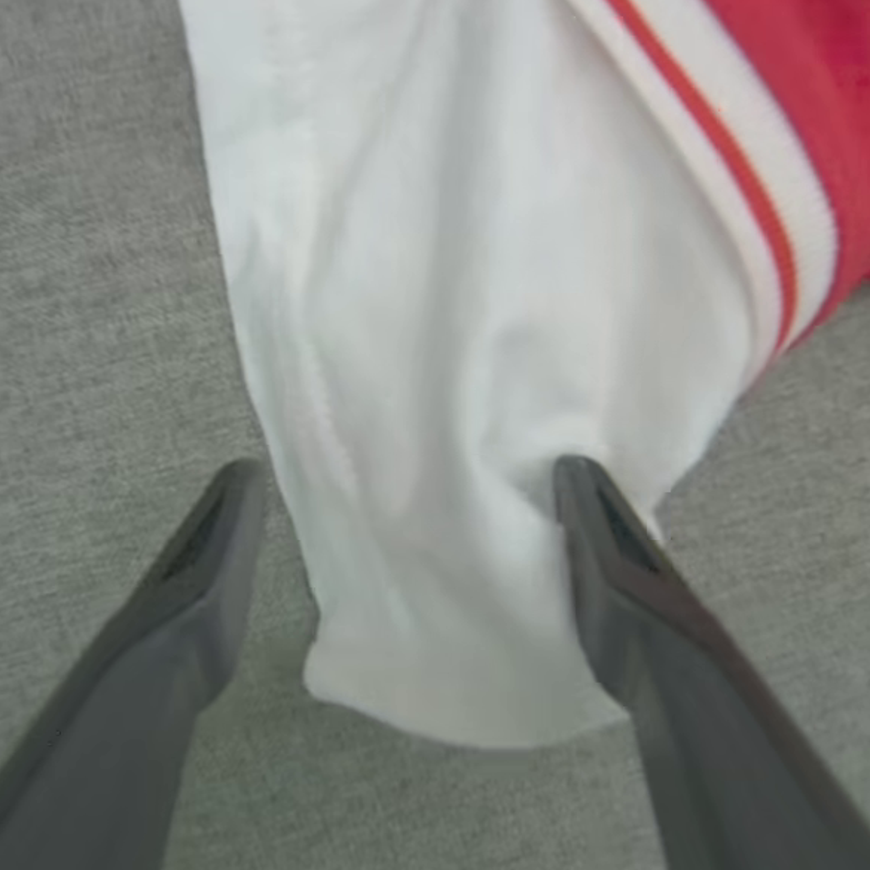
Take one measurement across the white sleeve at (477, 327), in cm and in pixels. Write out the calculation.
True size: about 7.7 cm
Opposite edges: (246, 374), (748, 272)
Apparent size = sqrt((748 - 246)^2 + (374 - 272)^2) = 512 px
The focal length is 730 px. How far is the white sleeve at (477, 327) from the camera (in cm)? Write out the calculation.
Depth = focal length * true size / apparent size = 730 * 7.7 / 512 = 11.0 cm
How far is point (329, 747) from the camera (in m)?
0.128
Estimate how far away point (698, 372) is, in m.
0.100
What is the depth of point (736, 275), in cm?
9.6
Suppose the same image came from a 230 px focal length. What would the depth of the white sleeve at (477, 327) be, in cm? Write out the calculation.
Depth = focal length * true size / apparent size = 230 * 7.7 / 512 = 3.5 cm
